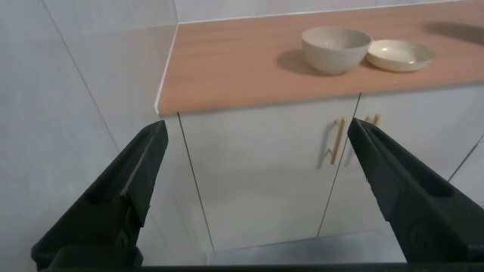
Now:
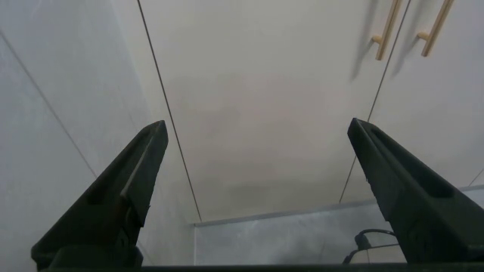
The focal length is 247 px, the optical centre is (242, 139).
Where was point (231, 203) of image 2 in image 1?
[236, 238]
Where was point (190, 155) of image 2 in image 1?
[208, 212]
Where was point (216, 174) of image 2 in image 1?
[225, 222]
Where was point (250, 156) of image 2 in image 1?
[250, 211]
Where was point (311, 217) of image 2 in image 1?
[297, 245]
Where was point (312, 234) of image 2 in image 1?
[298, 260]
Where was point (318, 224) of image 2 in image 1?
[302, 252]
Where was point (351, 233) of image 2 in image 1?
[327, 259]
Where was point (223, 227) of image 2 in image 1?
[230, 254]
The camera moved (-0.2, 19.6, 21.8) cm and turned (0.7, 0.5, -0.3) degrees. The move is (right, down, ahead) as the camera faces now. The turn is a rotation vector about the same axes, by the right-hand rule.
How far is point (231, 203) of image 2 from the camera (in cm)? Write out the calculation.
Match in image 1: (236, 238)
Lens distortion: small
Without the rotation = (236, 238) rotated by (-0.7, -0.5, 0.3) degrees = (233, 242)
Shift in y = 242 - 203 = 39 px
Pixels from centre = 242 - 139 = 103 px
Depth = (focal length * move down - pixels from centre * move ahead) / shift = (247 * 19.6 - 103 * 21.8) / 39 = (4841.2 - 2245.4) / 39 = 2595.8 / 39 = 66.6 cm
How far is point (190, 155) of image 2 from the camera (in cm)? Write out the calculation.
Match in image 1: (208, 212)
Lens distortion: small
Without the rotation = (208, 212) rotated by (-0.7, -0.5, 0.3) degrees = (205, 215)
Shift in y = 215 - 155 = 60 px
Pixels from centre = 215 - 139 = 76 px
Depth = (focal length * move down - pixels from centre * move ahead) / shift = (247 * 19.6 - 76 * 21.8) / 60 = (4841.2 - 1656.8) / 60 = 3184.4 / 60 = 53.1 cm
